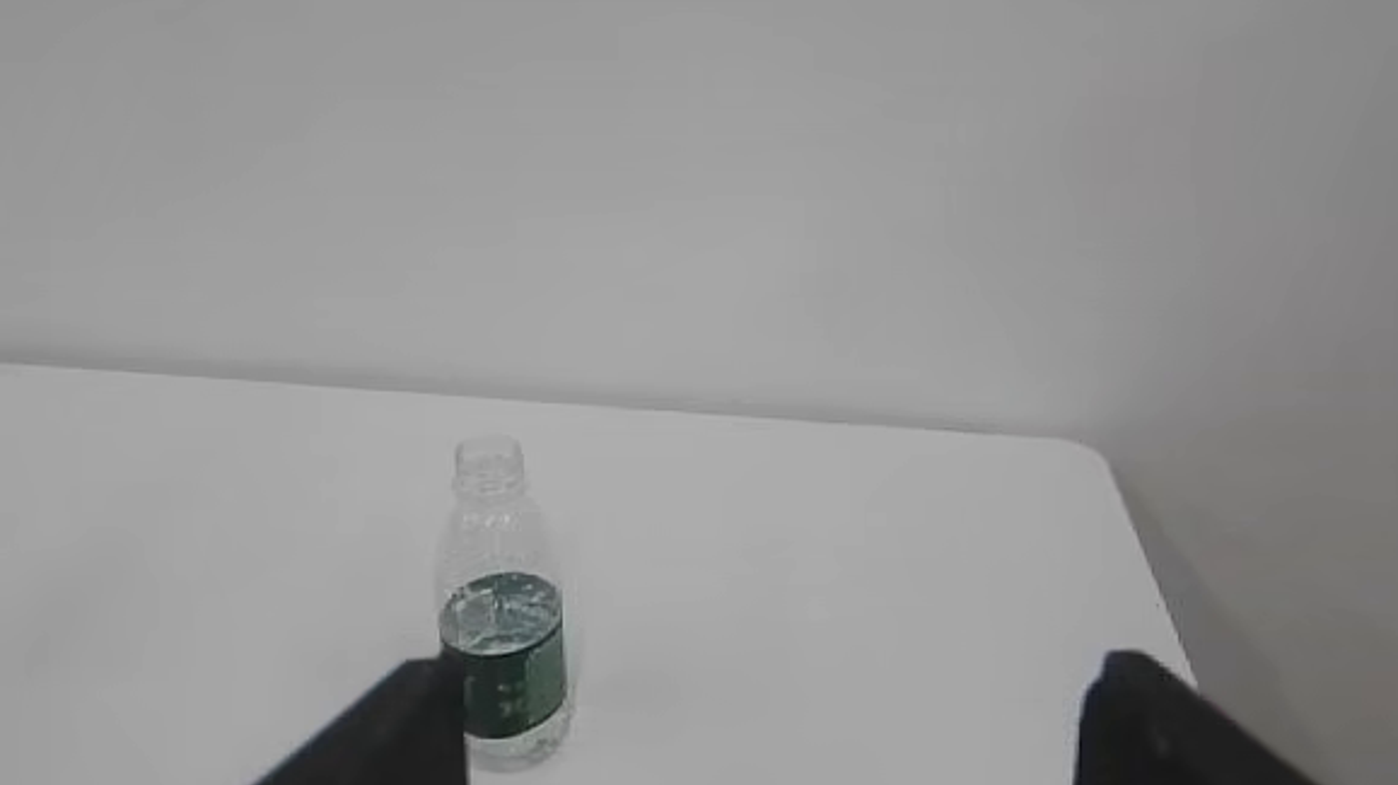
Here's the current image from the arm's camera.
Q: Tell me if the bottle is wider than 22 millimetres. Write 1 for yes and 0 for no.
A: 1
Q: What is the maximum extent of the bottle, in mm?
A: 163 millimetres.
